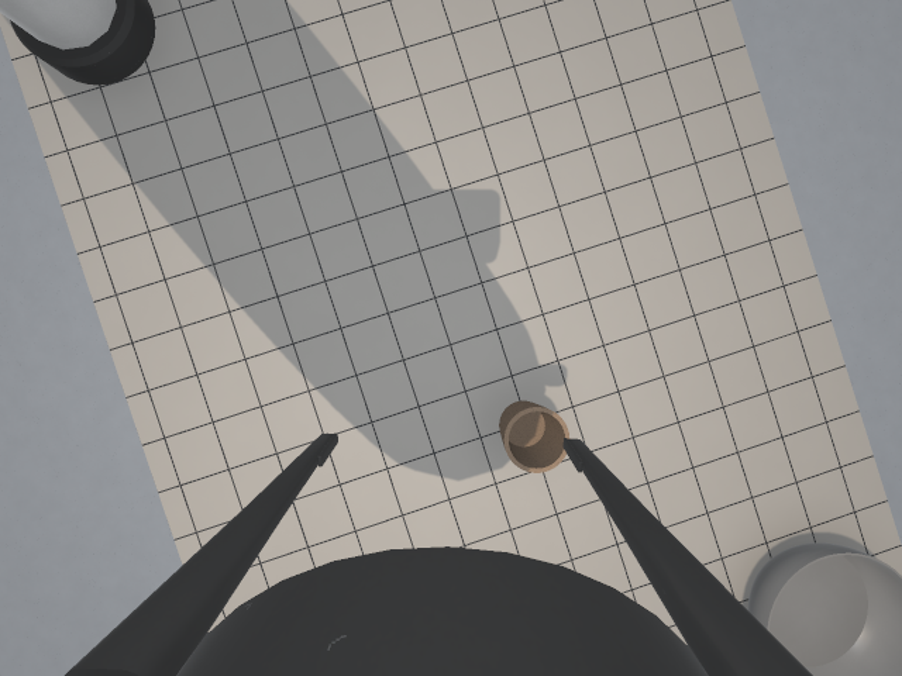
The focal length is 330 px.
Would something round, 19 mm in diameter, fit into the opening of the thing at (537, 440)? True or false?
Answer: True
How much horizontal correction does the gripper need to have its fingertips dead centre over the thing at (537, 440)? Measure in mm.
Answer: 67
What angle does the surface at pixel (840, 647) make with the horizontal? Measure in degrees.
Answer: 1
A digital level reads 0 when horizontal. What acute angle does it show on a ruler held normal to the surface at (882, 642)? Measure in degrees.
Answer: 26
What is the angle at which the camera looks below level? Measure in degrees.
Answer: 89
